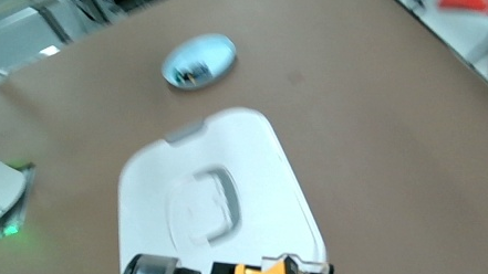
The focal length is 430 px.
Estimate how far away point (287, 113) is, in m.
0.850
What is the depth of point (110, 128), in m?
1.011
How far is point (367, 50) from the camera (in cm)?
90.2
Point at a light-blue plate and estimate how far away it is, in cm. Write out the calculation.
Position in the image: (201, 59)
Edges: (166, 79), (234, 45)
Size in pixels = √((234 - 166)² + (79 - 45)²) = 76 px
True size ≈ 18.7 cm
Distance from the camera = focal length · true size / size in pixels = 430 · 18.7 / 76 = 105.8 cm
